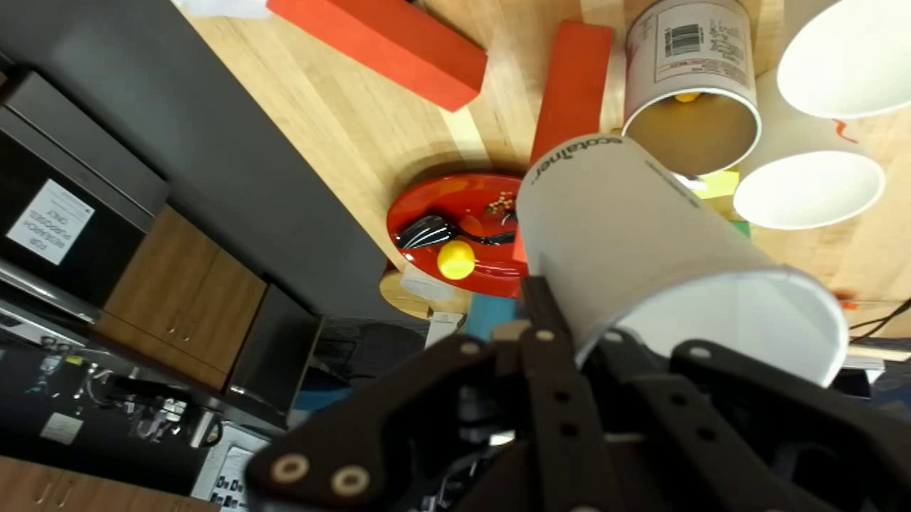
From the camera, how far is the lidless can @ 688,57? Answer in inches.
11.4 inches.

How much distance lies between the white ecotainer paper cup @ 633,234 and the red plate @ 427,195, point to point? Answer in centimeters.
40.5 centimeters.

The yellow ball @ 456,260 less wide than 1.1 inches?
No.

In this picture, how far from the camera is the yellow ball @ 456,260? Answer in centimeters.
60.8 centimeters.

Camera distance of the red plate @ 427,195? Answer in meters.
0.532 meters.

